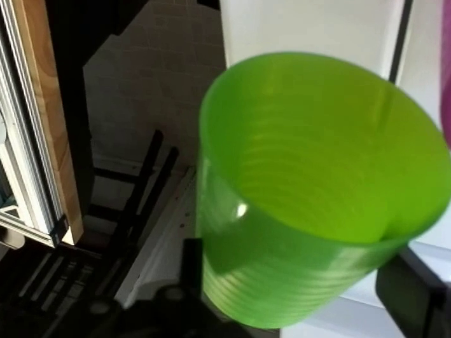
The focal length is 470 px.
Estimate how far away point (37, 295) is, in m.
1.499
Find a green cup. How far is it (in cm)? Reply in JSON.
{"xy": [322, 180], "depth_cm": 18.0}
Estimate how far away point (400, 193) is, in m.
0.156
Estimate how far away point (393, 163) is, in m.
0.159
